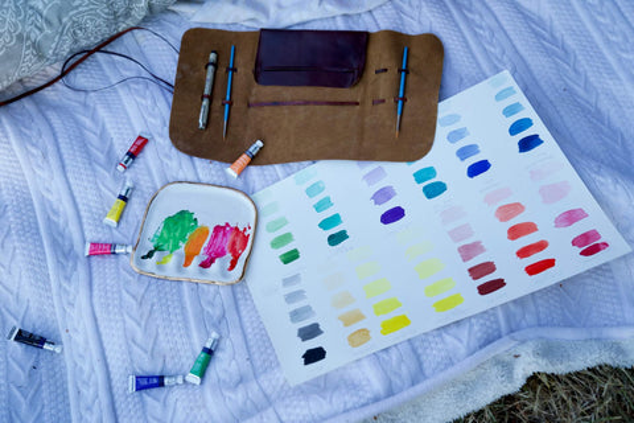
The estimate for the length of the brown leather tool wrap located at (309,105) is 35.1cm.
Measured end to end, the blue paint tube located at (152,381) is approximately 6.7cm.
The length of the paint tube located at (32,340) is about 6.6cm.
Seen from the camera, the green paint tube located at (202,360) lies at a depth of 93.2cm.
